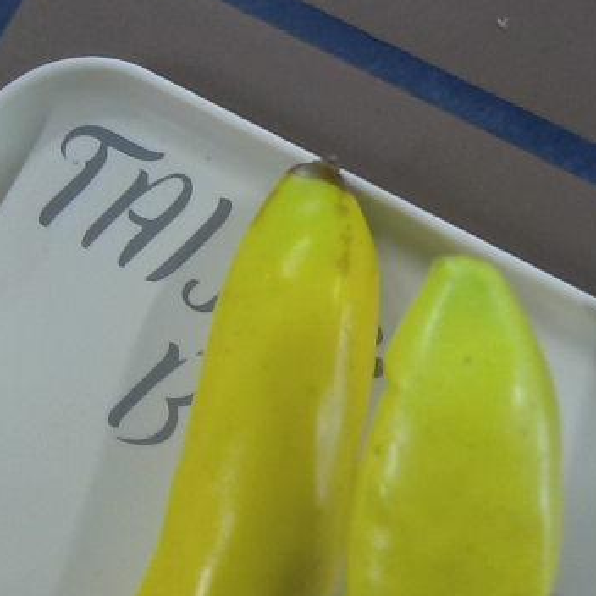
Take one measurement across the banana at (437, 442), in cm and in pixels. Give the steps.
True size ≈ 3.4 cm
Edge pixels: (369, 436), (560, 453)
Size in the image = sqrt((560 - 369)^2 + (453 - 436)^2) = 192 px
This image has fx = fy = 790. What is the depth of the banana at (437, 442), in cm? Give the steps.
Depth = focal length * true size / size in the image = 790 * 3.4 / 192 = 14.0 cm
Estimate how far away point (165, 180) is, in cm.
20.7
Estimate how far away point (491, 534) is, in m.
0.130
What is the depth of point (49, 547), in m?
0.196
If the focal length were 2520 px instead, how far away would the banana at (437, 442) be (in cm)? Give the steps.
Depth = focal length * true size / size in the image = 2520 * 3.4 / 192 = 44.6 cm
